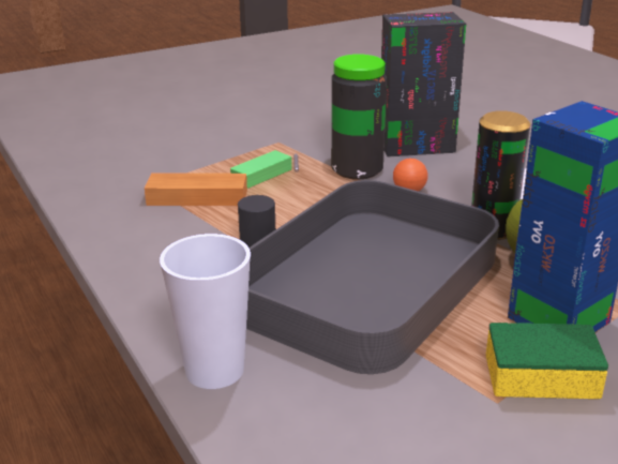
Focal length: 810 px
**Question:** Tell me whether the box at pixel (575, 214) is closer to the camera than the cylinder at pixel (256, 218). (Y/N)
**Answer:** Y

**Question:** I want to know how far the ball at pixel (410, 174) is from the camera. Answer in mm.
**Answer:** ~967 mm

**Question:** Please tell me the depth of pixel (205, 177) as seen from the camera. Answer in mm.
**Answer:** ~987 mm

